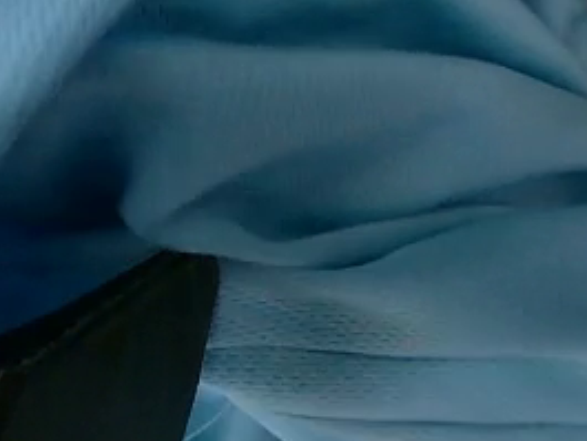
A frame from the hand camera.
The 3D distance between the surface at (1, 315) and the surface at (497, 216) comes to 7.6 cm.
Between the surface at (539, 127) and the surface at (222, 16), the distance is 5.5 cm.
Seen from the camera, the surface at (109, 200) lies at a depth of 12.9 cm.
Seen from the camera, the surface at (539, 127) lies at a depth of 14.2 cm.
